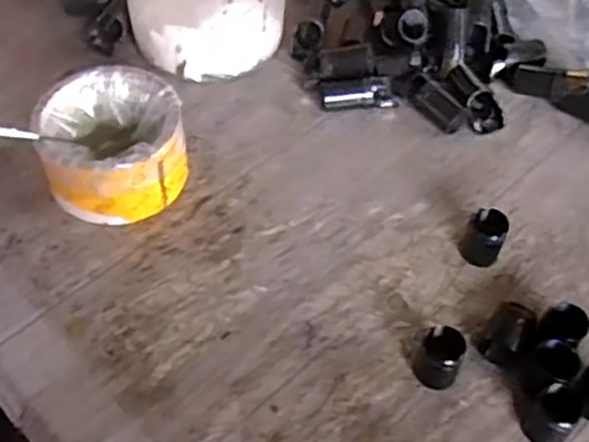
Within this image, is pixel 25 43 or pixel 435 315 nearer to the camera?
pixel 435 315

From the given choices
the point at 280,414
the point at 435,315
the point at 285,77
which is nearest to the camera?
the point at 280,414

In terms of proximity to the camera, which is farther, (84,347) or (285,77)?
(285,77)

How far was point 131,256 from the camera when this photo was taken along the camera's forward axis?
0.430m

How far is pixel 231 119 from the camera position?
1.665 feet

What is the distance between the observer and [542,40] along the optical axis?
0.530 m

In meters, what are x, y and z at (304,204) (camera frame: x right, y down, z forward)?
(0.006, -0.010, 0.460)

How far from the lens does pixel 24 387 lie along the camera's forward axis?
1.241ft

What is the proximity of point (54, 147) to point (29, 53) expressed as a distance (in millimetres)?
147

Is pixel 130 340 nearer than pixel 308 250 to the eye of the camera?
Yes

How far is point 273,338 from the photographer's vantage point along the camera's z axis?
401 millimetres

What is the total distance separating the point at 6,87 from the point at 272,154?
0.193 m

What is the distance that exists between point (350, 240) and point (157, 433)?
15.9 centimetres

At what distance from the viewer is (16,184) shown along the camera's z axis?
18.46 inches

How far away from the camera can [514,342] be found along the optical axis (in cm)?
38.2

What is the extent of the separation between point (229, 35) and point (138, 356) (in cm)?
23.0

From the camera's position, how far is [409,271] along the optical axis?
432 mm

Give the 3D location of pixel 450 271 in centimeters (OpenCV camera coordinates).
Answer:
(9.1, 2.9, 43.2)

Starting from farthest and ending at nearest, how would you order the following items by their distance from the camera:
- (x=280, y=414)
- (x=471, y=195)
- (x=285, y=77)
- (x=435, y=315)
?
(x=285, y=77), (x=471, y=195), (x=435, y=315), (x=280, y=414)

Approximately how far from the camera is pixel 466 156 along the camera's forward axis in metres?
0.489

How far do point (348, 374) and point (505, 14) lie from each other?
1.010 ft

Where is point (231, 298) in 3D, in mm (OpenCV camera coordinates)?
(-35, 44, 417)

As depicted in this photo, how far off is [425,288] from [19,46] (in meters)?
0.342
